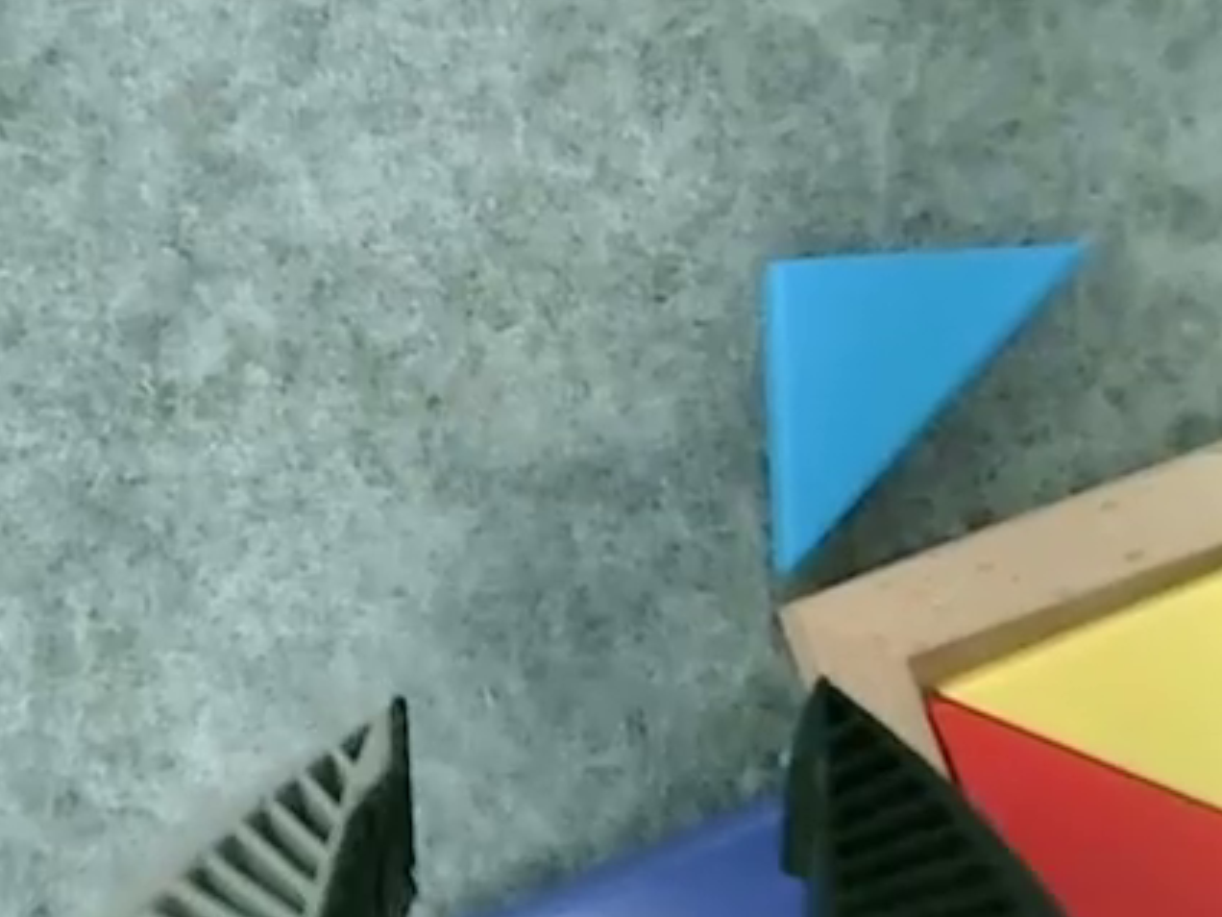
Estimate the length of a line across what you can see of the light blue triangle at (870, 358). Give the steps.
Physical span ≈ 2.4 cm
Endpoints: (769, 264), (932, 415)
Span in pixels = √((932 − 769)² + (415 − 264)²) = 222 px
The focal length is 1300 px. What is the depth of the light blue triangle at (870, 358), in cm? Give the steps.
Depth = focal length × physical span / span in pixels = 1300 × 2.4 / 222 = 14.1 cm
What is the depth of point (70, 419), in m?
0.16
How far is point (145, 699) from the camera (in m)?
0.16
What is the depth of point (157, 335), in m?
0.16
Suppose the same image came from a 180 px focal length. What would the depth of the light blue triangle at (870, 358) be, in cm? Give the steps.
Depth = focal length × physical span / span in pixels = 180 × 2.4 / 222 = 1.9 cm
